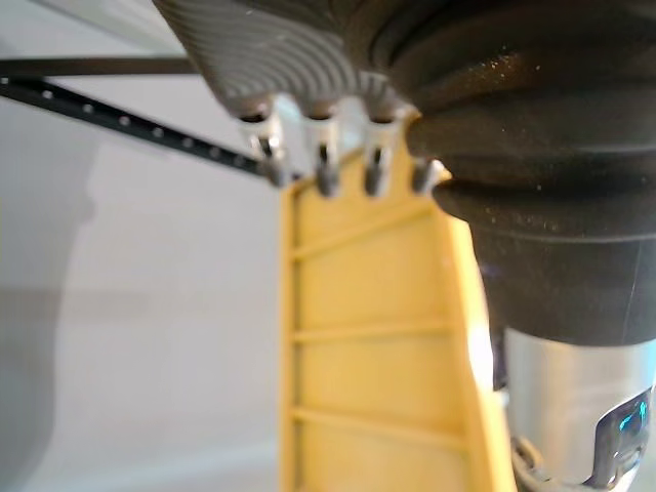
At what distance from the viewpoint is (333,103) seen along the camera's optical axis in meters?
0.09

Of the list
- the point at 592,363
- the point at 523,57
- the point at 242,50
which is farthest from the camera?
the point at 592,363

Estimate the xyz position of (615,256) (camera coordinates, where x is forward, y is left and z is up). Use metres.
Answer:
(0.062, -0.056, 0.000)

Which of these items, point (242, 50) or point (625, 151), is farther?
point (242, 50)

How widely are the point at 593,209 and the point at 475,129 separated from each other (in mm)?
24

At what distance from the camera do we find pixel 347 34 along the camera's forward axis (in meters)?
0.06

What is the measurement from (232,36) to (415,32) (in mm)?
39

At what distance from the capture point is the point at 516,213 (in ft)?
0.18

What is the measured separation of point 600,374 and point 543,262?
7.7 centimetres

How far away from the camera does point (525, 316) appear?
0.265 feet

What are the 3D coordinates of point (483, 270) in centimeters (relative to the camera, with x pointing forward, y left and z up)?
(8.0, -3.7, -0.4)

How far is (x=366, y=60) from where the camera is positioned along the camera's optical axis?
0.06 meters

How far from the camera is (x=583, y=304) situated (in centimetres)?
7.3

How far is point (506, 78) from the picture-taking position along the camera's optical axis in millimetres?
48

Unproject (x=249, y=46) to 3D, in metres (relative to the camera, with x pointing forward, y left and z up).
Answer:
(0.069, 0.019, 0.046)

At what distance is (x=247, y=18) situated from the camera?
0.06 meters

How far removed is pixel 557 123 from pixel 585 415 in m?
0.12

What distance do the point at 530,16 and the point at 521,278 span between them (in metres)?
0.05

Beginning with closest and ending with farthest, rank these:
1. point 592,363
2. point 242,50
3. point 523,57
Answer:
point 523,57, point 242,50, point 592,363

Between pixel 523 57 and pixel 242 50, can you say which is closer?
pixel 523 57

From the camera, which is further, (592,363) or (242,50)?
(592,363)

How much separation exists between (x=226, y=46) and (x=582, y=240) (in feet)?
0.27

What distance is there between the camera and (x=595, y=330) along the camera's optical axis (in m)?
0.08
